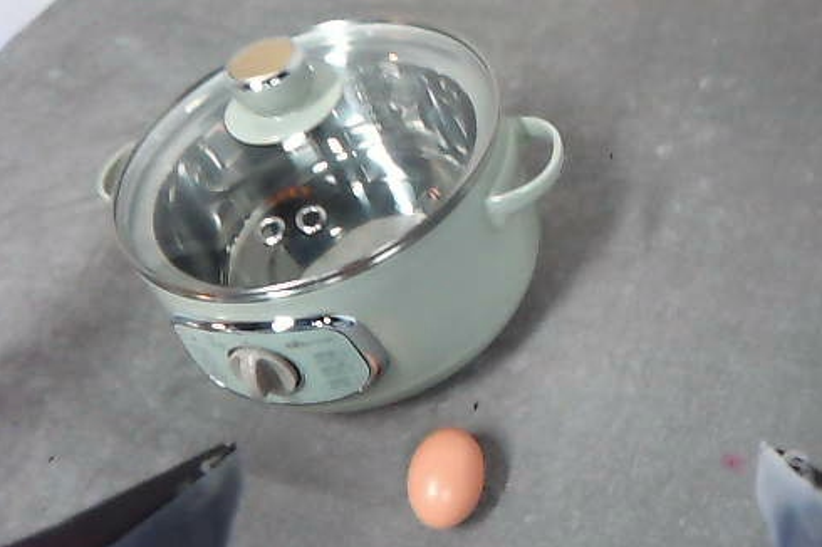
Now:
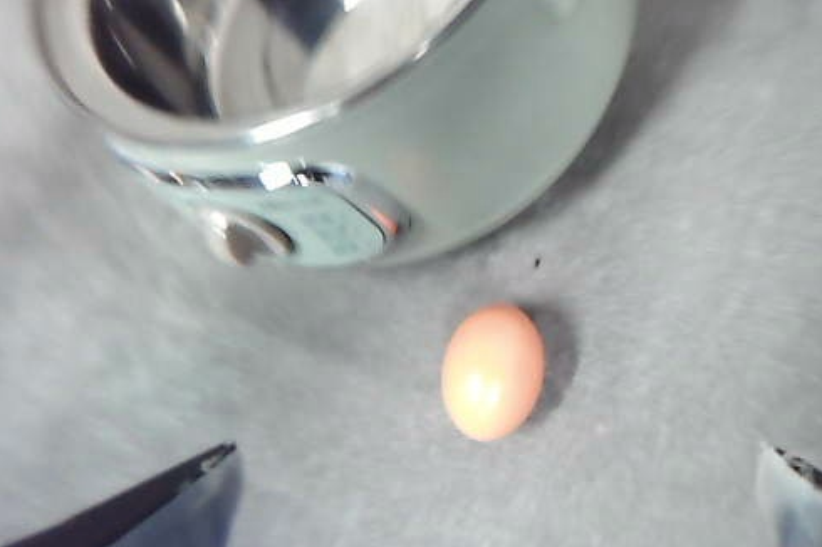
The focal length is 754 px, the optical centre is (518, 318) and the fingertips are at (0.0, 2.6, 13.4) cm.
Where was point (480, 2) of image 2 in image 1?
[449, 213]
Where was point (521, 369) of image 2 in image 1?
[467, 473]
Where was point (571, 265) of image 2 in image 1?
[501, 406]
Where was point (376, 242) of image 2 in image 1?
[363, 378]
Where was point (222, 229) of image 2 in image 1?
[251, 364]
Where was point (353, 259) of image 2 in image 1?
[343, 393]
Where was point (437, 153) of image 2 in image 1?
[414, 312]
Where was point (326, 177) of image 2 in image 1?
[337, 322]
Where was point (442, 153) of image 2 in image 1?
[417, 312]
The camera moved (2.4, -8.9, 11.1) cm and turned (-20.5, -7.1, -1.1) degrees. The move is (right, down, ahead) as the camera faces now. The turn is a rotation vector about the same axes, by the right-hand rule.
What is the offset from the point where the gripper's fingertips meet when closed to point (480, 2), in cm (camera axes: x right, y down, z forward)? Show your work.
Same point in image 1: (449, 213)
Lens distortion: small
Corrected for the turn = (449, 213) rotated by (20.5, 7.1, 1.1) degrees = (546, -90)
Disparity in y = -90 - 2 = -92 px
Pixels from centre = -90 - 318 = -408 px
Depth = (focal length × move down - pixels from centre × move ahead) / disparity = (754 × (-8.9) - (-408) × 11.1) / (-92) = (-6710.6 - (-4528.8)) / (-92) = -2181.8 / (-92) = 23.7 cm
Right of the camera = (x - centre x) × depth / focal length = (480 - 518) × 23.7 / 754 = -1.2 cm
Down from the camera = (y - centre y) × depth / focal length = (2 - 318) × 23.7 / 754 = -9.9 cm
From the fingertips = (right, down, depth) - fingertips = (-1.2, -9.9, 23.7) - (0.0, 2.6, 13.4) = (-1.2, -12.5, 10.3) cm
Between the fingers? no
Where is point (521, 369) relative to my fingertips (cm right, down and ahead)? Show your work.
Same point in image 1: (467, 473)
Lens distortion: small
Corrected for the turn = (467, 473) rotated by (20.5, 7.1, 1.1) degrees = (561, 200)
Disparity in y = 200 - 369 = -169 px
Pixels from centre = 200 - 318 = -118 px
Depth = (focal length × move down - pixels from centre × move ahead) / disparity = (754 × (-8.9) - (-118) × 11.1) / (-169) = (-6710.6 - (-1309.8)) / (-169) = -5400.8 / (-169) = 32.0 cm
Right of the camera = (x - centre x) × depth / focal length = (521 - 518) × 32.0 / 754 = 0.1 cm
Down from the camera = (y - centre y) × depth / focal length = (369 - 318) × 32.0 / 754 = 2.2 cm
From the fingertips = (right, down, depth) - fingertips = (0.1, 2.2, 32.0) - (0.0, 2.6, 13.4) = (0.1, -0.4, 18.6) cm
Between the fingers? no
